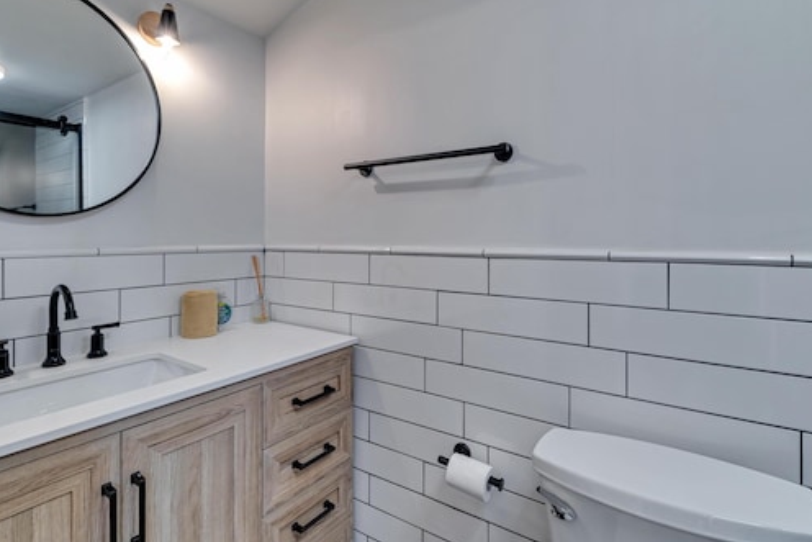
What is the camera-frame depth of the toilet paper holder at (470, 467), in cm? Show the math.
Opposite edges: (453, 446), (502, 490)
True size across the line of sight ≈ 19.0 cm
Apparent size = √((502 - 453)² + (490 - 446)²) = 66 px
Focal length ≈ 420 px
Depth = focal length × true size / apparent size = 420 × 19.0 / 66 = 120.9 cm
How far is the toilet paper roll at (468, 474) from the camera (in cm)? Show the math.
Opposite edges: (445, 467), (489, 487)
True size across the line of sight ≈ 12.8 cm
Apparent size = √((489 - 445)² + (487 - 467)²) = 48 px
Depth = focal length × true size / apparent size = 420 × 12.8 / 48 = 112.0 cm
